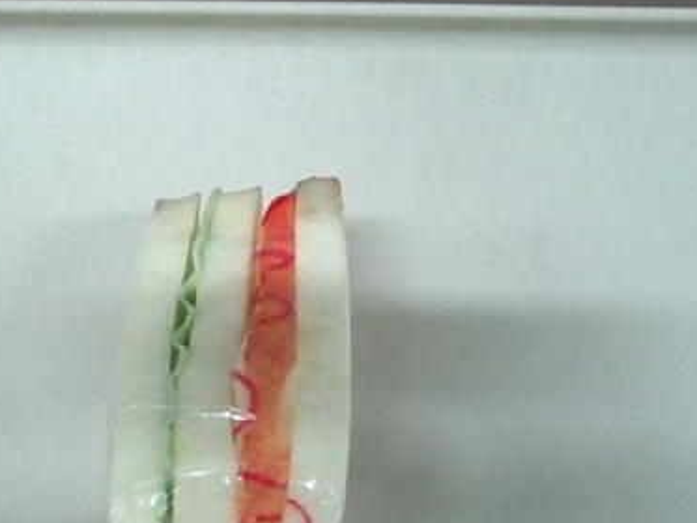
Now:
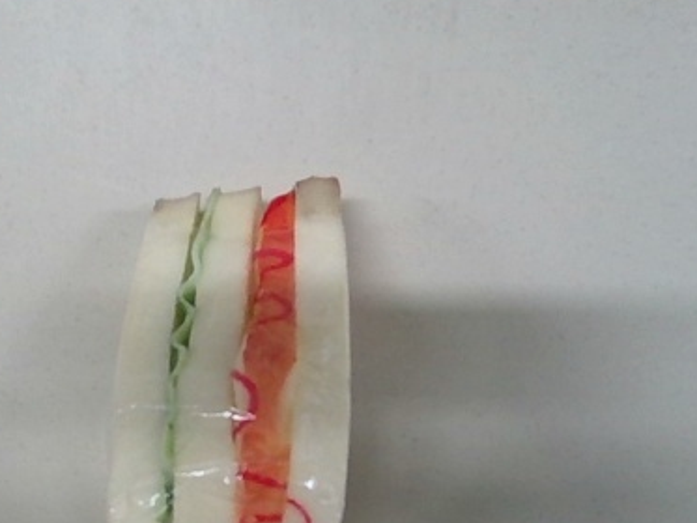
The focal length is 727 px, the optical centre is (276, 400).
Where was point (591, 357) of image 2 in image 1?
[632, 376]
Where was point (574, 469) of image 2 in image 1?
[614, 476]
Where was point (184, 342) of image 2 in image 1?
moved
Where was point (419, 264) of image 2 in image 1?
[483, 292]
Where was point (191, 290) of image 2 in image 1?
moved
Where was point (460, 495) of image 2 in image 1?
[512, 498]
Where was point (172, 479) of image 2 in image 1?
moved
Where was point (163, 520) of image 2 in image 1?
moved
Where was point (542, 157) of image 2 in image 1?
[595, 201]
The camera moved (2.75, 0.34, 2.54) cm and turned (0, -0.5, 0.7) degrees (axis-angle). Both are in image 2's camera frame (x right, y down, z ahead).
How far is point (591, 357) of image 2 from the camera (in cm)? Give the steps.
In image 1: (632, 376)
Lens distortion: small
Without the rotation = (632, 376) rotated by (0, 0.5, -0.7) degrees = (640, 371)
Parallax in x = 640 - 591 = 49 px
Pixels from centre = 640 - 276 = 364 px
Depth = (focal length × move right - pixels from centre × move ahead) / parallax = (727 × 2.75 - 364 × 2.54) / 49 = (1999.25 - 924.56) / 49 = 1074.69 / 49 = 21.9 cm
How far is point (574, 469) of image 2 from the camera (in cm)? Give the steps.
In image 1: (614, 476)
Lens distortion: small
Without the rotation = (614, 476) rotated by (0, 0.5, -0.7) degrees = (623, 472)
Parallax in x = 623 - 574 = 49 px
Pixels from centre = 623 - 276 = 347 px
Depth = (focal length × move right - pixels from centre × move ahead) / parallax = (727 × 2.75 - 347 × 2.54) / 49 = (1999.25 - 881.38) / 49 = 1117.87 / 49 = 22.8 cm
